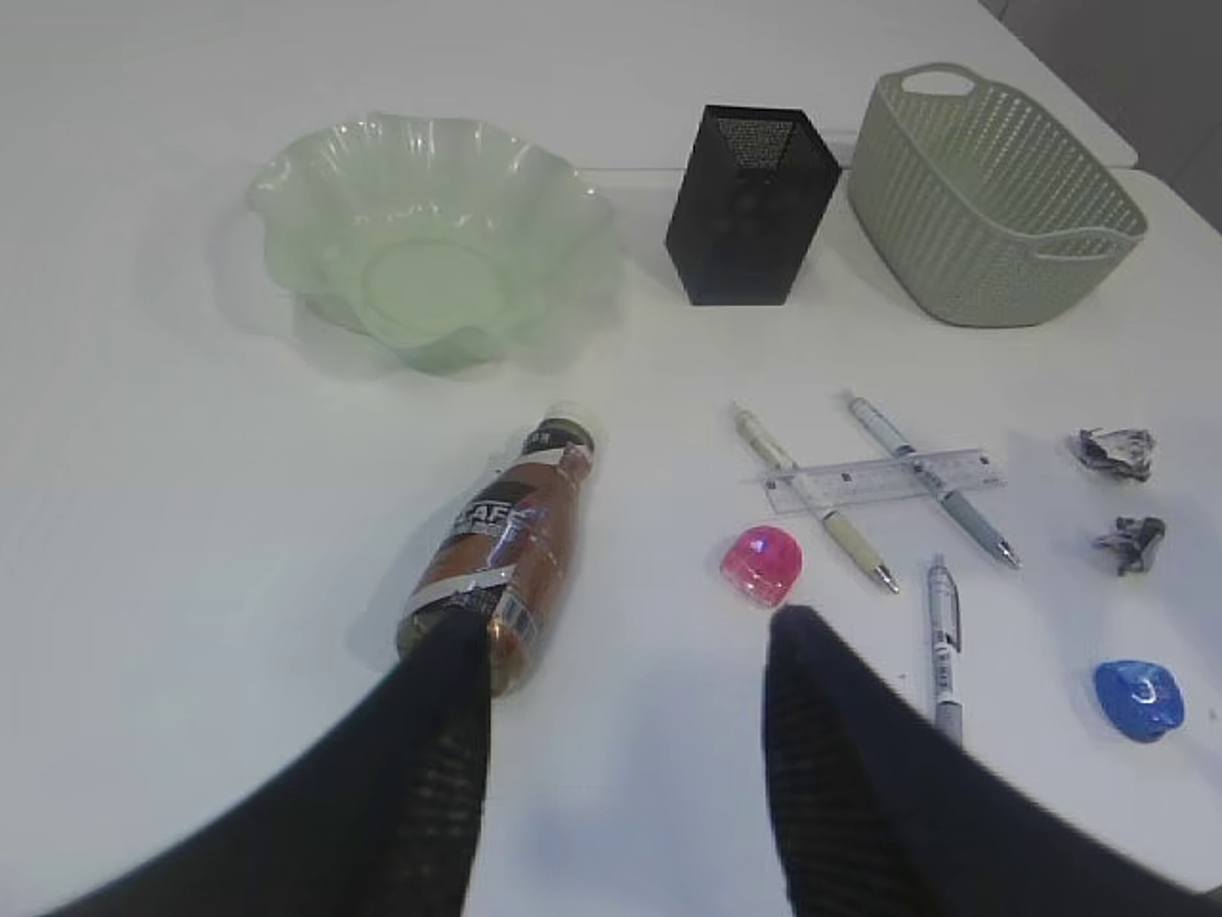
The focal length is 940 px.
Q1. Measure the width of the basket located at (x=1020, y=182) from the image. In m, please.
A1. About 0.211 m.

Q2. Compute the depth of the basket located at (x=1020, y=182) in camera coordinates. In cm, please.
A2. About 76.4 cm.

